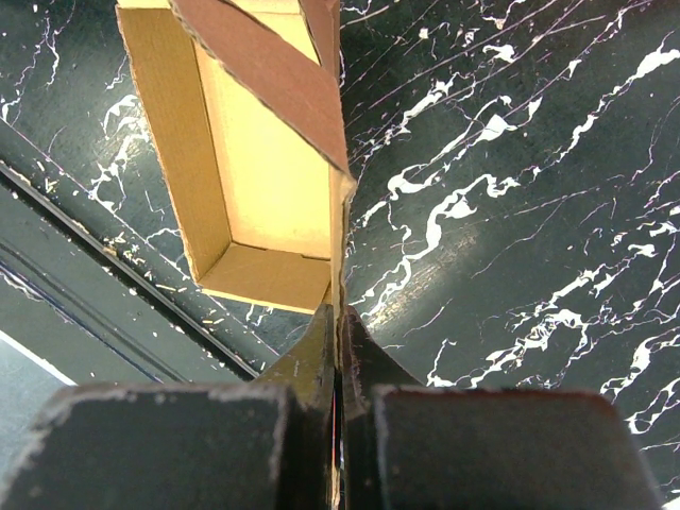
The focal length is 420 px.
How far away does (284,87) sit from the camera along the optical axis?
9.5 cm

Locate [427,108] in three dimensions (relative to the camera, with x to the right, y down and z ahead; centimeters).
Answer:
(5.8, -10.5, 28.9)

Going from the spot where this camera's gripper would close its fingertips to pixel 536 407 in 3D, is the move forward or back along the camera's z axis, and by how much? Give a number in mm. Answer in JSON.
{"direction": "back", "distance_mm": 116}

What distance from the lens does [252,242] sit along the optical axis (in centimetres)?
32.2

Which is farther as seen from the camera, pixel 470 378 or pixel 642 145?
pixel 470 378

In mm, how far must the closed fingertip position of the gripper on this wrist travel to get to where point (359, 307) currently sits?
203

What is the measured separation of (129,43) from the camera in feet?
0.643

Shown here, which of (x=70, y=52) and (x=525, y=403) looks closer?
(x=525, y=403)

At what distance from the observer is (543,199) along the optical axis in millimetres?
311

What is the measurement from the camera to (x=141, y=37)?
0.202m

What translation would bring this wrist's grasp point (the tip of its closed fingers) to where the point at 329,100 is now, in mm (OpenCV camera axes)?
(-2, -62, -37)

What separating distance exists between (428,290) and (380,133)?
0.132 m

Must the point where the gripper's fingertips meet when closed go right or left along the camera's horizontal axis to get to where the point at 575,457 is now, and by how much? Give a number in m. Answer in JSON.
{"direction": "right", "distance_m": 0.019}

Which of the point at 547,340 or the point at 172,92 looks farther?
the point at 547,340

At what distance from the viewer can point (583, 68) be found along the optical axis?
27.6 cm

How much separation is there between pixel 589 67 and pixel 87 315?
1.430 ft

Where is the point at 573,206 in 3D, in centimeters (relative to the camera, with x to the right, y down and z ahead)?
(17.3, -4.0, 31.2)

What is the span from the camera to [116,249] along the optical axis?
1.122ft

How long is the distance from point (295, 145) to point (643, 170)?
0.825 ft

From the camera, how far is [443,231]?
0.323 m

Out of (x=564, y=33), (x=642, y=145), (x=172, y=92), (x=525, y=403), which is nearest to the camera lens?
(x=525, y=403)

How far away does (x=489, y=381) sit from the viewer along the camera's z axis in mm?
376

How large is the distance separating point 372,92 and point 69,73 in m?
0.212

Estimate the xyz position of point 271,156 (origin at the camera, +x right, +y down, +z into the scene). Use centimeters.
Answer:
(-4.9, -6.9, 27.9)

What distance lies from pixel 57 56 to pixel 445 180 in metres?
0.286

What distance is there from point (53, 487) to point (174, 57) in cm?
24.5

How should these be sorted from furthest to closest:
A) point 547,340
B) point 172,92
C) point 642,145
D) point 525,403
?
point 547,340
point 642,145
point 172,92
point 525,403
